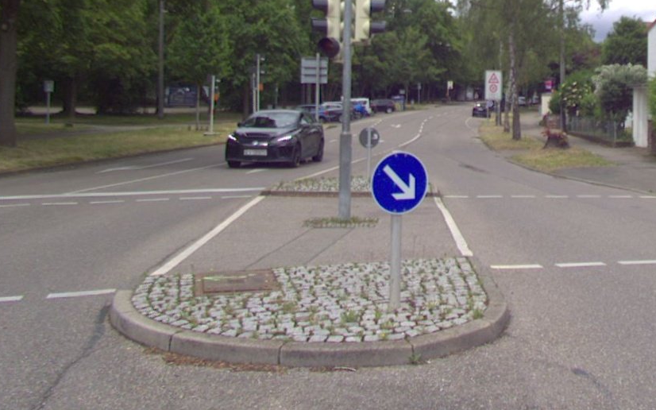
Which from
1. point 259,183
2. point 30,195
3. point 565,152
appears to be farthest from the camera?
point 565,152

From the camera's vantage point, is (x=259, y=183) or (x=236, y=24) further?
(x=236, y=24)

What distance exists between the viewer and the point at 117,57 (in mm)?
45210

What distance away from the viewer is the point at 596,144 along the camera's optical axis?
34.9 metres

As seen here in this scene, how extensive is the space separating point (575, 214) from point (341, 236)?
189 inches

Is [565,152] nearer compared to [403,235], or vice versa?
[403,235]

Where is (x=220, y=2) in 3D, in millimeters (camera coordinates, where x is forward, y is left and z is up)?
(23767, 3111, 5800)

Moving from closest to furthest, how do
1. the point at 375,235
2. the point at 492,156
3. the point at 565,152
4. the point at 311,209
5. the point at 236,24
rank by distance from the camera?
the point at 375,235 < the point at 311,209 < the point at 565,152 < the point at 492,156 < the point at 236,24

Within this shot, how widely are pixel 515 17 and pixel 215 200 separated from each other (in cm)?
2140

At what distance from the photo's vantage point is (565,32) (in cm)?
3228

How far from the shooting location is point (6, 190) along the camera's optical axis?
18.9 m

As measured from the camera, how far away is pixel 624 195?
16.4m

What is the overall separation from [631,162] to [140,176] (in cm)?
1489

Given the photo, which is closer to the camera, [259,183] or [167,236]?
[167,236]

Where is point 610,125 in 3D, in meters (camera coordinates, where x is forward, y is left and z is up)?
(33.09, -12.30, 3.23)

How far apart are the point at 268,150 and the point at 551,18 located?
20.3 metres

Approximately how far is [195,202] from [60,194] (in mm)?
3930

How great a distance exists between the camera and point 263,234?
10.8 metres

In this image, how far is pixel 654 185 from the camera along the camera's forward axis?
17.9m

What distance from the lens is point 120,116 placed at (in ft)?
184

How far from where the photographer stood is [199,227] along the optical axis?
11.6 meters

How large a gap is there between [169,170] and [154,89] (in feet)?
115

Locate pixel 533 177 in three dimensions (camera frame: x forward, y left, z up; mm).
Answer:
(21104, -5577, 666)
